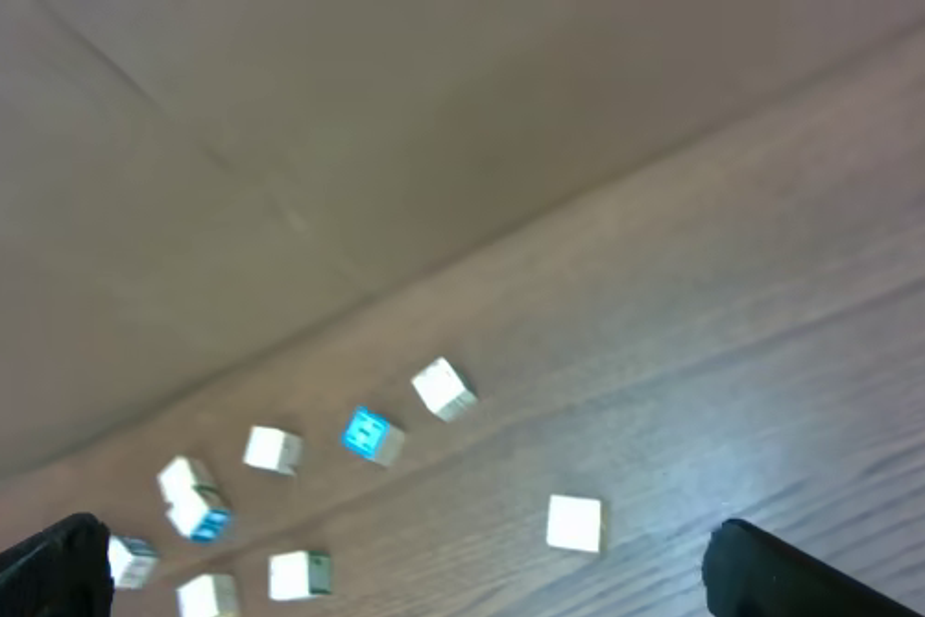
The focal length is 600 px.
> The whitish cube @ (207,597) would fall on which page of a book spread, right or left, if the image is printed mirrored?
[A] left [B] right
[B]
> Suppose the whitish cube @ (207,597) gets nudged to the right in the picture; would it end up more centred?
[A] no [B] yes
[B]
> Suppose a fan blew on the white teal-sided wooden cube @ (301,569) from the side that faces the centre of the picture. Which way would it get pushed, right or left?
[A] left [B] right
[A]
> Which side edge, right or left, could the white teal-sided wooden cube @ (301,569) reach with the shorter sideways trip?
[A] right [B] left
[B]
